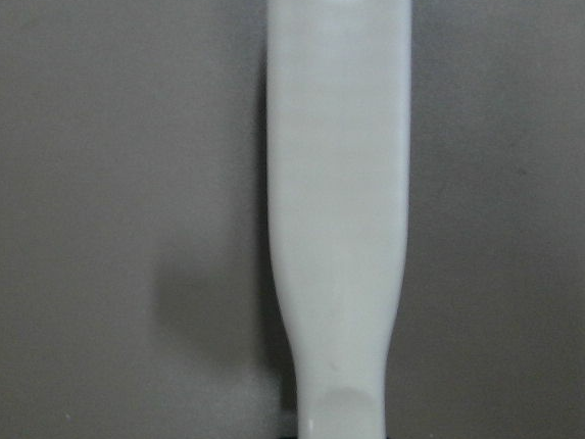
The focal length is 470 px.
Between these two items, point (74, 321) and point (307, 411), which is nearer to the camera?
point (307, 411)

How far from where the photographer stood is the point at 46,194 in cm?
19.3

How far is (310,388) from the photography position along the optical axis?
0.433ft

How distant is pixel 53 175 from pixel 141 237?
0.146ft

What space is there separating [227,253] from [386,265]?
8.0 centimetres

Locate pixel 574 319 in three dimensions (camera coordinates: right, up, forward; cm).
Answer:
(11.3, -4.0, 19.0)

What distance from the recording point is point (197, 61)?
0.628ft

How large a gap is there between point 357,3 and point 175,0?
0.10 m

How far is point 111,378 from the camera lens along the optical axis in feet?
0.63

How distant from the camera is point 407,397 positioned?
0.628 feet

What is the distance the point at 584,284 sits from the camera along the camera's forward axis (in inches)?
7.48

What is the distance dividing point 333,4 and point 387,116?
0.112ft

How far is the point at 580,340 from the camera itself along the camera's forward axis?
0.624ft

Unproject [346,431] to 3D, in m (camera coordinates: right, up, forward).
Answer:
(0.015, -0.058, 0.130)

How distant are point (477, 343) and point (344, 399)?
8.5 cm

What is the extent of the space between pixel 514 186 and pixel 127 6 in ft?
0.57

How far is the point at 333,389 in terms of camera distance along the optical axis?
0.429 ft

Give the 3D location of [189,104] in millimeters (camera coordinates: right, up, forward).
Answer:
(-42, 47, 192)

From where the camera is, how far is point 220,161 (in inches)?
7.55

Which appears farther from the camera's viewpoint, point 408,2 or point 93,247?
point 93,247
